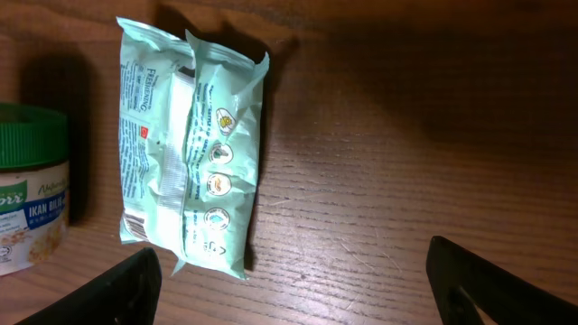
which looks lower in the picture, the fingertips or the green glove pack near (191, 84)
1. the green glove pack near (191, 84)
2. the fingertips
2
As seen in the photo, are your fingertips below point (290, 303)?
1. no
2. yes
1
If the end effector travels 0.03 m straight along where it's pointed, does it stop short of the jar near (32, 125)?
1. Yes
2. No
1
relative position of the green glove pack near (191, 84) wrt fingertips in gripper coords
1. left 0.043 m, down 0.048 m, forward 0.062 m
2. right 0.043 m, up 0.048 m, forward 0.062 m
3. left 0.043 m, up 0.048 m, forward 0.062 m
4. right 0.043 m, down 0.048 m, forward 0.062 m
3
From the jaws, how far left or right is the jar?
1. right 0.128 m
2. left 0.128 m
2
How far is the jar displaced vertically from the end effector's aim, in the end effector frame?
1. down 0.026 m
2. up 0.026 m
2
